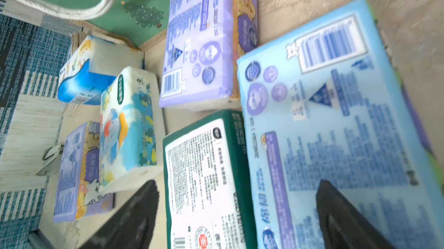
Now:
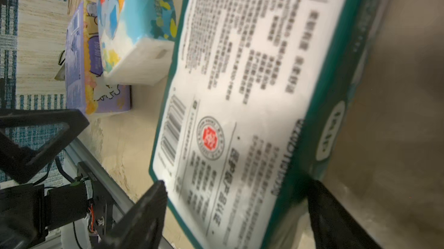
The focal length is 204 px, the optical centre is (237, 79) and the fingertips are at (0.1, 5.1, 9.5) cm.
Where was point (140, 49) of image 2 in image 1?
[130, 173]
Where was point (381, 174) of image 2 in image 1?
out of view
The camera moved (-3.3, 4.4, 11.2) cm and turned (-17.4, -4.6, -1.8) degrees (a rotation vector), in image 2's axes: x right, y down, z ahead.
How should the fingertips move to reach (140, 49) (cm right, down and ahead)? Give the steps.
Match in image 1: (130, 173)
Lens distortion: small, but non-square pixels can throw off triangulation
Depth ≈ 16.1 cm
Right of the camera ≈ -7.7 cm
Down from the camera ≈ -2.2 cm
Offset = (right, down, depth) - fingertips = (-7.7, -2.2, 16.1) - (0.1, 5.1, 9.5) = (-7.8, -7.3, 6.6) cm
Would the fingertips close on that exact spot? no
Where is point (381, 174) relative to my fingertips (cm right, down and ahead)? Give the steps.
Match in image 1: out of view, so can't triangulate
Depth ≈ 9.6 cm
Right of the camera ≈ 6.8 cm
Down from the camera ≈ 4.2 cm
Offset = (right, down, depth) - fingertips = (6.8, 4.2, 9.6) - (0.1, 5.1, 9.5) = (6.7, -0.9, 0.1) cm
Would the fingertips close on that exact spot? no
